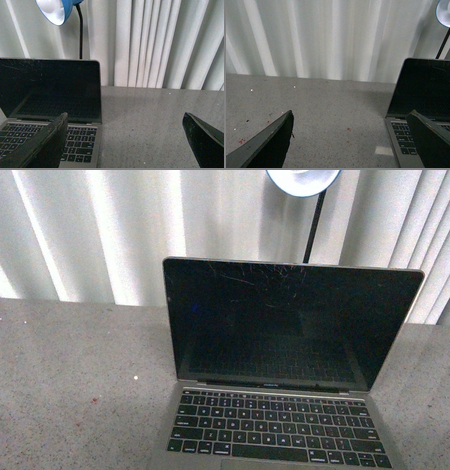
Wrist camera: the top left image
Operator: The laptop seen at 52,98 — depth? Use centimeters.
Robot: Maybe 37.8 cm.
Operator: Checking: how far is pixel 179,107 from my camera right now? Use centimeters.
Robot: Maybe 51.0 cm.
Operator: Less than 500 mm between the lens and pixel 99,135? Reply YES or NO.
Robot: YES.
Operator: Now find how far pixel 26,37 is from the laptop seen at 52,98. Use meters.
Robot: Around 0.319 m, point to point.
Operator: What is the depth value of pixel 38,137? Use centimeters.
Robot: Close to 7.0 cm.
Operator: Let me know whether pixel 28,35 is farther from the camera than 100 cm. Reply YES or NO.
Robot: NO.
